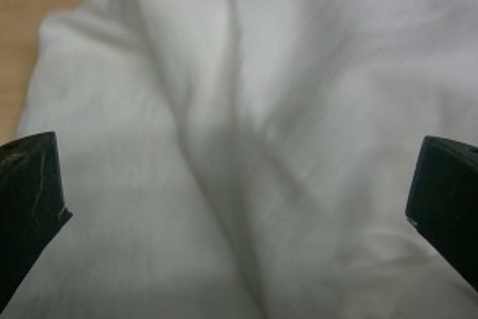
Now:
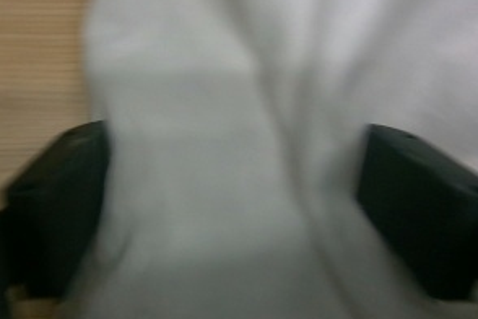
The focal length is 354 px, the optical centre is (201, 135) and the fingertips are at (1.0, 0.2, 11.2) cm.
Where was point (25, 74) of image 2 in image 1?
out of view
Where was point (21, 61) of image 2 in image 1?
out of view
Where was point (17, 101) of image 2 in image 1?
out of view
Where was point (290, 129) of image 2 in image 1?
[206, 178]
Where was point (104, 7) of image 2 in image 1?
[45, 71]
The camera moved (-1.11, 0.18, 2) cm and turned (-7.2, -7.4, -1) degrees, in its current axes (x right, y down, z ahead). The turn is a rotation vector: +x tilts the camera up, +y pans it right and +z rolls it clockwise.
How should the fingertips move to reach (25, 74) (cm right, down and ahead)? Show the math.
Match in image 1: out of view, so can't triangulate
Estimated depth ~ 12.0 cm
Right of the camera = (x - centre x) * depth / focal length = (25 - 201) * 12.0 / 354 = -6.0 cm
Down from the camera = (y - centre y) * depth / focal length = (74 - 135) * 12.0 / 354 = -2.1 cm
From the fingertips = (right, down, depth) - fingertips = (-6.0, -2.1, 12.0) - (1.0, 0.2, 11.2) = (-7.0, -2.3, 0.8) cm
Between the fingers? no
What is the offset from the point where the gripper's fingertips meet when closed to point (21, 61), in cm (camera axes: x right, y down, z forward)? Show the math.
Match in image 1: out of view, so can't triangulate
Estimated depth ~ 12.1 cm
Right of the camera = (x - centre x) * depth / focal length = (21 - 201) * 12.1 / 354 = -6.2 cm
Down from the camera = (y - centre y) * depth / focal length = (61 - 135) * 12.1 / 354 = -2.5 cm
From the fingertips = (right, down, depth) - fingertips = (-6.2, -2.5, 12.1) - (1.0, 0.2, 11.2) = (-7.2, -2.7, 0.9) cm
Between the fingers? no
